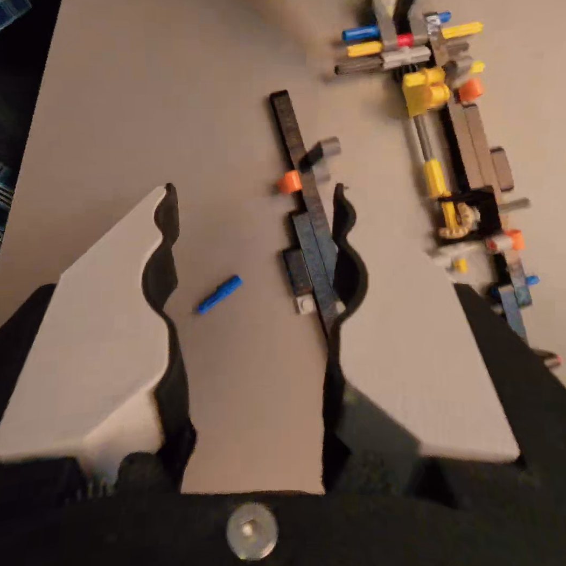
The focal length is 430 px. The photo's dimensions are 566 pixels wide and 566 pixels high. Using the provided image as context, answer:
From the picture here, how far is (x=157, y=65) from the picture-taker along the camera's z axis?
0.189 meters

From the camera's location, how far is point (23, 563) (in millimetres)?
49

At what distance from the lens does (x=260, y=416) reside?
21.0 centimetres

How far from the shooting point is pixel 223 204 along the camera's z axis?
0.200m

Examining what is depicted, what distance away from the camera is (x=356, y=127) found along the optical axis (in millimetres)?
207

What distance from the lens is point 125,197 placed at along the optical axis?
0.192 m

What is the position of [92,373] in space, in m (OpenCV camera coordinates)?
(-0.032, 0.014, 0.072)

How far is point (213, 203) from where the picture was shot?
0.199 metres

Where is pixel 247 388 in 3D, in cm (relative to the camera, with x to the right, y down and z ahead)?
(-1.8, 4.6, 20.8)

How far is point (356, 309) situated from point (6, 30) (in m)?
0.279

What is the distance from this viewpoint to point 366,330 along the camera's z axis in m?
0.084

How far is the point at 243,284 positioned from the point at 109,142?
0.297ft

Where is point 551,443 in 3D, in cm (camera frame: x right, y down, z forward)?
(3.8, 2.2, 6.9)

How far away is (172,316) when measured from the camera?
0.200m
